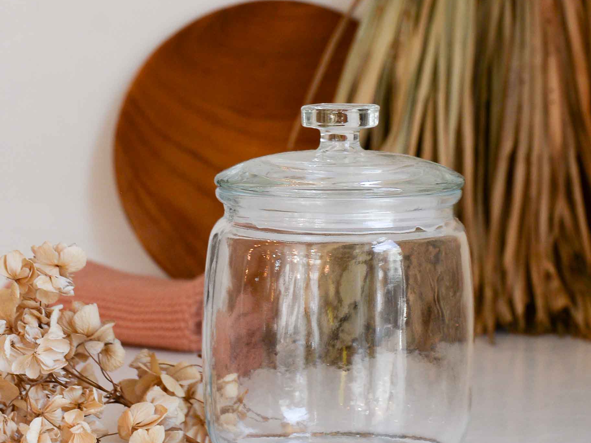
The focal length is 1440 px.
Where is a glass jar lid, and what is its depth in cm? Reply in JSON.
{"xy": [338, 164], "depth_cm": 71.2}
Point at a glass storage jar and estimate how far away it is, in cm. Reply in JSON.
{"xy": [339, 314], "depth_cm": 70.7}
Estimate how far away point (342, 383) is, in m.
0.708
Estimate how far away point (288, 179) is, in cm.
70.3
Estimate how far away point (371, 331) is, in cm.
70.9
